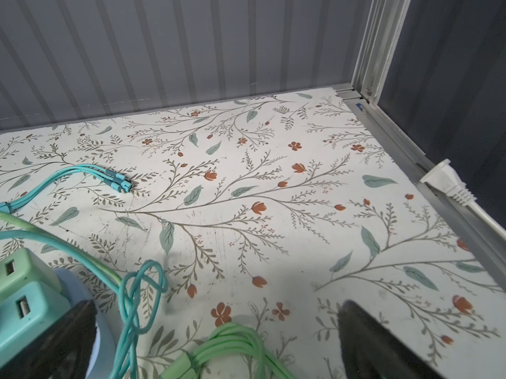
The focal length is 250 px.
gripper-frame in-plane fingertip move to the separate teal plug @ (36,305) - left: 99 mm and down: 35 mm
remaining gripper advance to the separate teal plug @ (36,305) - 30 mm
